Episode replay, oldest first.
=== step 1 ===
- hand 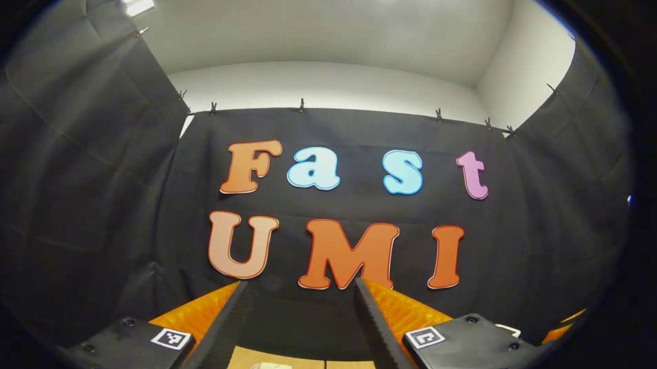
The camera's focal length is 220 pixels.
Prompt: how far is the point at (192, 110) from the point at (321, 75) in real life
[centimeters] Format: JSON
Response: {"answer_cm": 167.9}

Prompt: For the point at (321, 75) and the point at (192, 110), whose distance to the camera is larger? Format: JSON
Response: {"answer": "point at (321, 75)"}

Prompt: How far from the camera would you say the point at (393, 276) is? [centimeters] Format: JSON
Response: {"answer_cm": 69.4}

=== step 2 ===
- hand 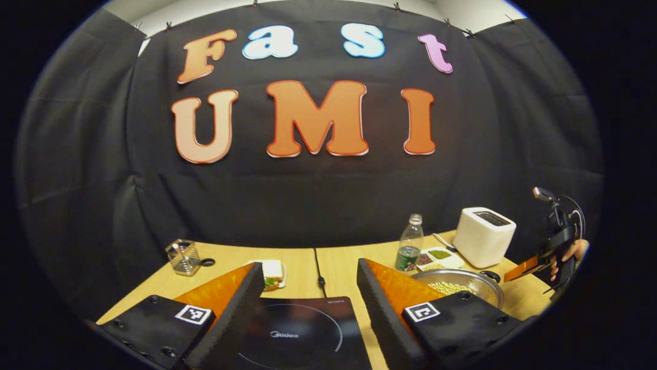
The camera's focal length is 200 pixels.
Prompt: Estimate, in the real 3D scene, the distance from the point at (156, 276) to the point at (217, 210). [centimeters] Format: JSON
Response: {"answer_cm": 40.8}

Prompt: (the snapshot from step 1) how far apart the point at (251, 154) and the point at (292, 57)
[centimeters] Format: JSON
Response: {"answer_cm": 224.2}

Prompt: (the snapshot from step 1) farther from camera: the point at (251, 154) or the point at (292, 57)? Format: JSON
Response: {"answer": "point at (292, 57)"}

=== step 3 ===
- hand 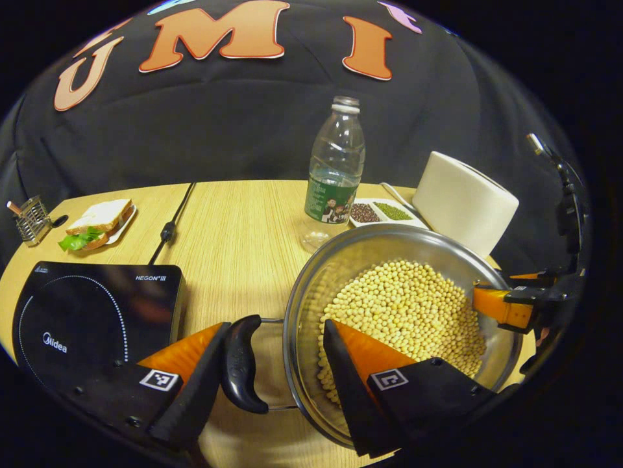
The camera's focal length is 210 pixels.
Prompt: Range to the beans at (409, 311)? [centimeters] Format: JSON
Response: {"answer_cm": 20.2}

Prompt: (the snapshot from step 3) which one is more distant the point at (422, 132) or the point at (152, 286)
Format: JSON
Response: {"answer": "point at (422, 132)"}

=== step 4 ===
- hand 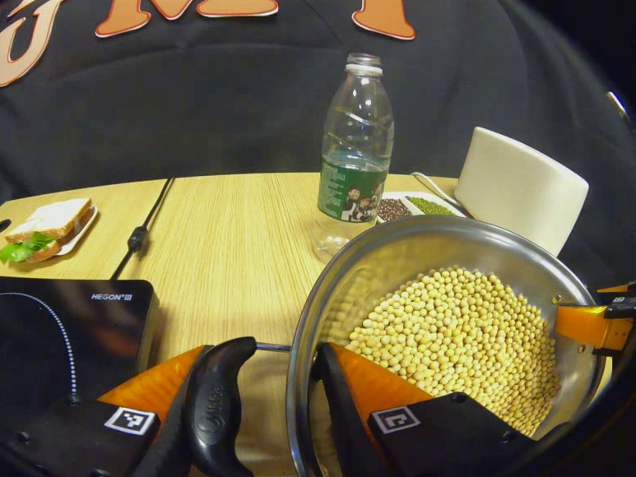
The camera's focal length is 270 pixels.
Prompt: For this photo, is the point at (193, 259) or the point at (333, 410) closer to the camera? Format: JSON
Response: {"answer": "point at (333, 410)"}

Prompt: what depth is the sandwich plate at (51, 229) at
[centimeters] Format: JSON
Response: {"answer_cm": 19.2}

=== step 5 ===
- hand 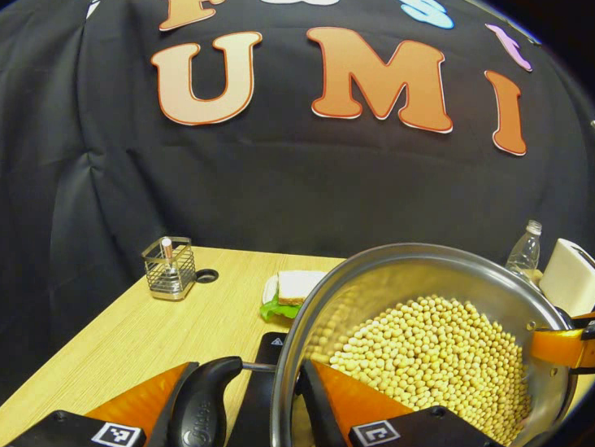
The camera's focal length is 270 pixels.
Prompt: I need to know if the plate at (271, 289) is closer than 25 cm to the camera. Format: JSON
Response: {"answer": false}

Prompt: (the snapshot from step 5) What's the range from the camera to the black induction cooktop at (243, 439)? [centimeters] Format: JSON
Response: {"answer_cm": 14.4}

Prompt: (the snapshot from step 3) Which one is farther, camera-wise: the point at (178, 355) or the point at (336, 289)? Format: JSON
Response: {"answer": "point at (336, 289)"}

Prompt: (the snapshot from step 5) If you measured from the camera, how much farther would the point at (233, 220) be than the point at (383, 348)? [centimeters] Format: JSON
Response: {"answer_cm": 50.8}

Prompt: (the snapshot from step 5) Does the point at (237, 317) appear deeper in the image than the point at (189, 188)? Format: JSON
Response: {"answer": false}

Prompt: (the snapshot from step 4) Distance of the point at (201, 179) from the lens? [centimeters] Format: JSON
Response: {"answer_cm": 43.5}

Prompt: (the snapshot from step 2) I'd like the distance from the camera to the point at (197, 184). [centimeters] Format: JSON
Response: {"answer_cm": 65.2}

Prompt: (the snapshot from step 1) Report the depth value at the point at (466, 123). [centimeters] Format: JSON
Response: {"answer_cm": 103.5}

